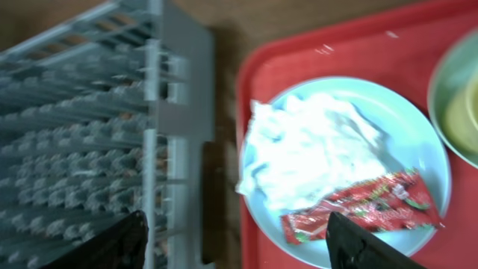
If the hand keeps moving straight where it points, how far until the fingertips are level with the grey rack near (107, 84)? 12.9 inches.
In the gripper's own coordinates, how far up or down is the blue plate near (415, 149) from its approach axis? 1.3 inches down.
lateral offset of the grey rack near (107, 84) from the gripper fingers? 8.6 inches to the left.
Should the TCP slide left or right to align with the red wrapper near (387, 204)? Right.
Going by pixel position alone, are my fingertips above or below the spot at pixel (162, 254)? Above.
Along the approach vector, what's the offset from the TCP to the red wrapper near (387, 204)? 3.6 inches.
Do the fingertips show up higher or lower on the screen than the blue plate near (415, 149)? Lower.
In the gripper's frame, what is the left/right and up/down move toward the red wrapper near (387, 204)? 5.0 inches to the right, 2.7 inches down.
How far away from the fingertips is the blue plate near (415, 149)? 8.1 inches.
